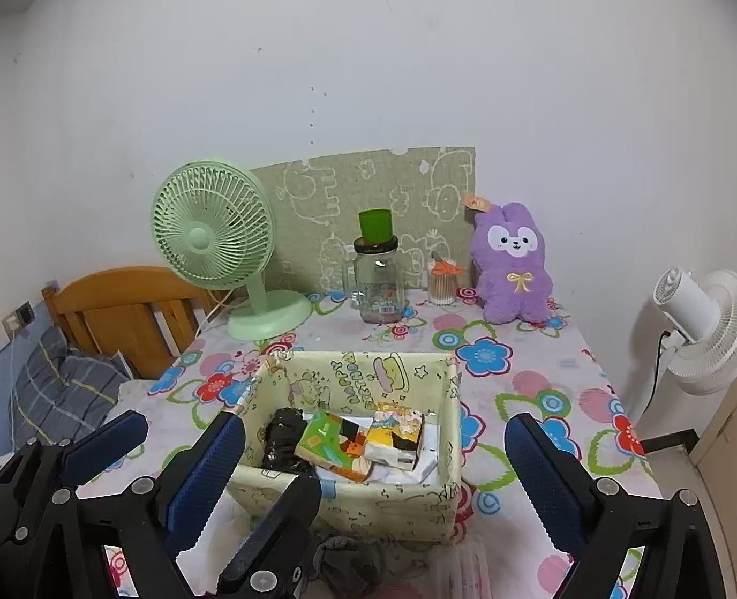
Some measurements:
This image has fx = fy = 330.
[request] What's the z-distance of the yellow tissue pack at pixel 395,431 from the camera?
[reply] around 28.6 cm
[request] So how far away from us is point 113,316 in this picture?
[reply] around 81.7 cm
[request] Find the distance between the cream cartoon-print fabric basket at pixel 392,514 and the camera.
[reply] around 20.0 cm
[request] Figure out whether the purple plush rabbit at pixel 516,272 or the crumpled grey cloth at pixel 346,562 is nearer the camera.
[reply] the crumpled grey cloth
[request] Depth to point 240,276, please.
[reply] around 50.2 cm
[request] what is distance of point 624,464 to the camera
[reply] around 24.1 cm
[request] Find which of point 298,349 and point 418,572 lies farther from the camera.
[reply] point 298,349
